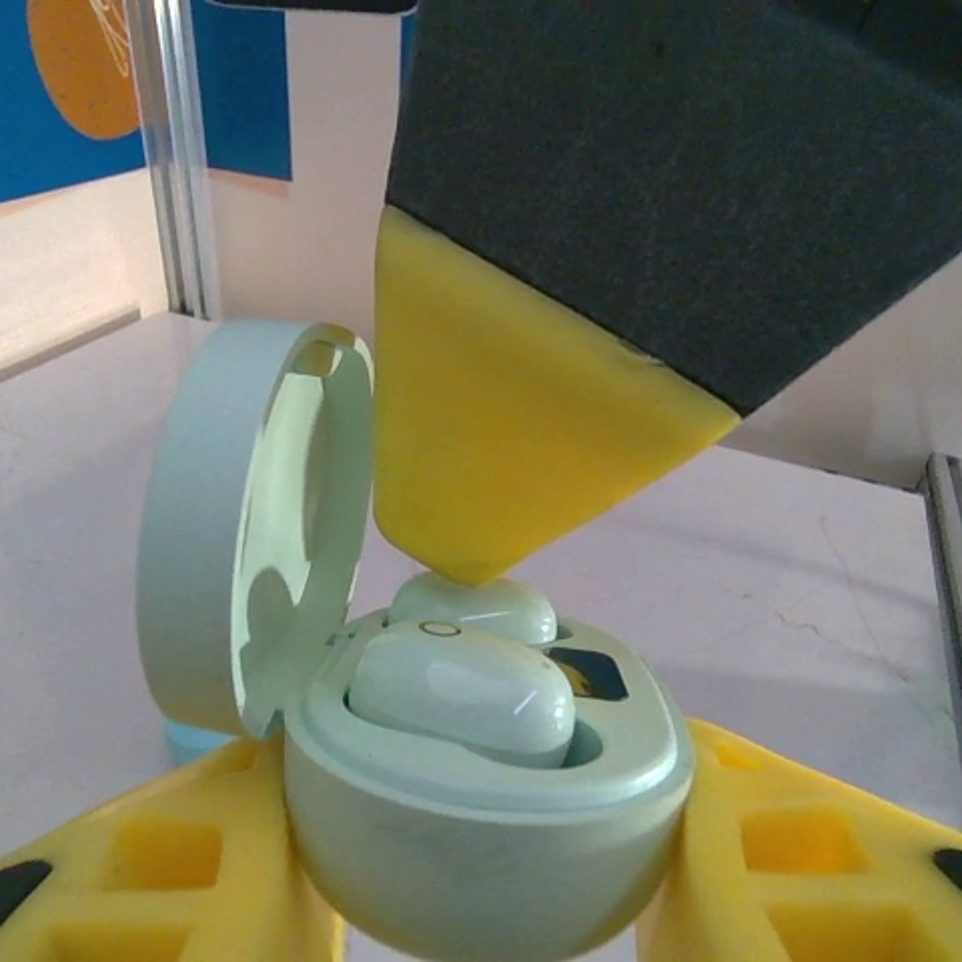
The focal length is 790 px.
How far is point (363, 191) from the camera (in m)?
0.727
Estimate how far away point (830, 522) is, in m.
0.549
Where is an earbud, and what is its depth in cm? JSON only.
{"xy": [469, 686], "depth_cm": 6.9}
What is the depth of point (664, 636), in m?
0.440
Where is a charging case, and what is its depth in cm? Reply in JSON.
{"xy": [461, 856], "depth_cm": 6.1}
